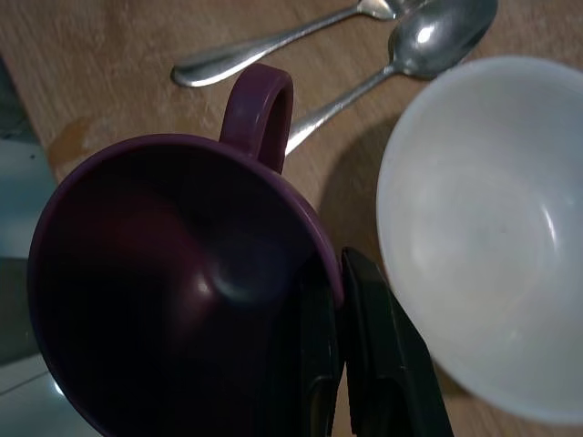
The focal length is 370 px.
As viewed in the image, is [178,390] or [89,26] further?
[89,26]

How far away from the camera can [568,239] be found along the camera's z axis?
0.632 feet

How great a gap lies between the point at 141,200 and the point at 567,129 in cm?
19.9

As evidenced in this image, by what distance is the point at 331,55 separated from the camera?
0.693ft

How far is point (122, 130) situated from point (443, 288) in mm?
180

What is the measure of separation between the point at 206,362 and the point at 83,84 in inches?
6.01

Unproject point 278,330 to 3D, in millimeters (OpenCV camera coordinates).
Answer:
(-2, 24, 75)

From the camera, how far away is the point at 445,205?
19.4cm

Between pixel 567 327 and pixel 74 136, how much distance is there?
0.261 m

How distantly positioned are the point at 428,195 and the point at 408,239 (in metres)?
0.026

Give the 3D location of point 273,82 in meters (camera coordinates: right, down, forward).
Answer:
(-0.005, -0.036, 0.102)

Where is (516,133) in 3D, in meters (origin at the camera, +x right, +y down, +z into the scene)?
(0.115, -0.040, 0.187)

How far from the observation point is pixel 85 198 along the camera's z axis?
9.7 cm

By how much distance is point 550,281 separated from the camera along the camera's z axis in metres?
0.191

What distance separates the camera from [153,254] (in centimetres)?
13.3

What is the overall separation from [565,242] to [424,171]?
3.35 inches

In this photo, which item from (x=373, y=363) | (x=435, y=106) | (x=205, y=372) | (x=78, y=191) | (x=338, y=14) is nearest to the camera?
(x=373, y=363)

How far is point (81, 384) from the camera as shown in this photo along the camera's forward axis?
0.098 m

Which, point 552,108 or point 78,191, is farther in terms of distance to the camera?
point 552,108

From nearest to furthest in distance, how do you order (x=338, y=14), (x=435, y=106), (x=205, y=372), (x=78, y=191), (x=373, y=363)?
(x=373, y=363)
(x=78, y=191)
(x=205, y=372)
(x=435, y=106)
(x=338, y=14)

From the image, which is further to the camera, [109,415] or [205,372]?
[205,372]

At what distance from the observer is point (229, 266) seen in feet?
0.481

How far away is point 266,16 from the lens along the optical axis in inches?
8.29
